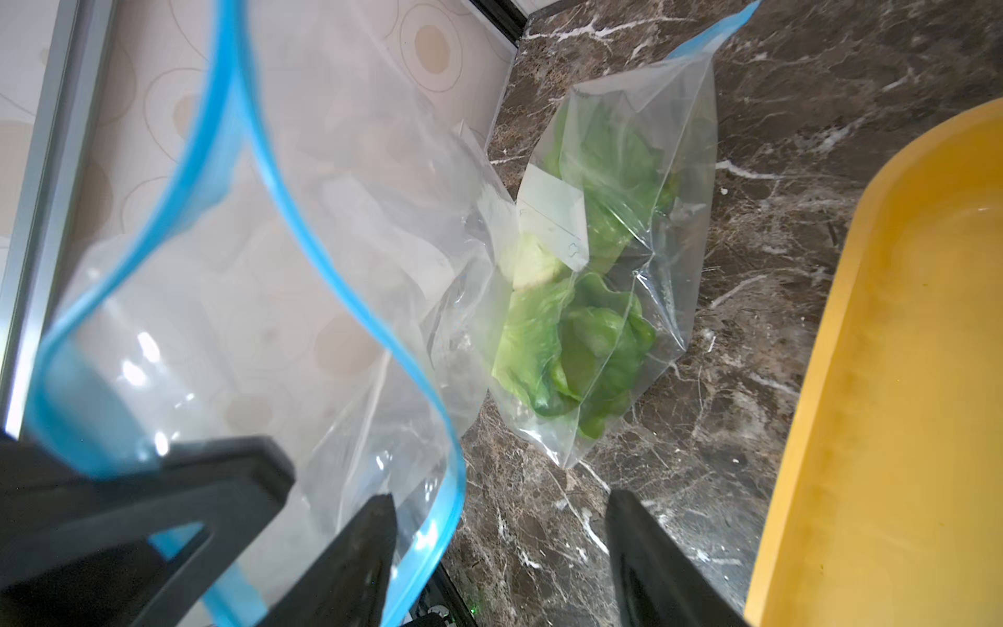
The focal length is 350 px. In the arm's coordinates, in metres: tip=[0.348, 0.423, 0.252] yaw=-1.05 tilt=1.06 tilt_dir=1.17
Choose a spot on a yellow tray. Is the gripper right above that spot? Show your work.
Yellow tray: at (883, 545)
Going straight down, the gripper lands at: (745, 462)
Gap right in the image ≈ 0.060 m
Gap up in the image ≈ -0.036 m
Image right, in the arm's axes = (cos(yaw), sin(yaw)) = (cos(-1.05), sin(-1.05)) = (0.498, -0.867)
Image up, in the arm's axes = (-sin(yaw), cos(yaw)) = (0.867, 0.498)
Move = gap right × image right + gap up × image up = 0.060 × (0.498, -0.867) + (-0.036) × (0.867, 0.498) = (-0.001, -0.070) m
New position = tip + move = (0.348, 0.423) + (-0.001, -0.070) = (0.347, 0.353) m
Length of the move = √((-0.001)² + (-0.070)²) = 0.070 m
Lined up (within 0.02 m)? 0.070 ≥ 0.02, so no
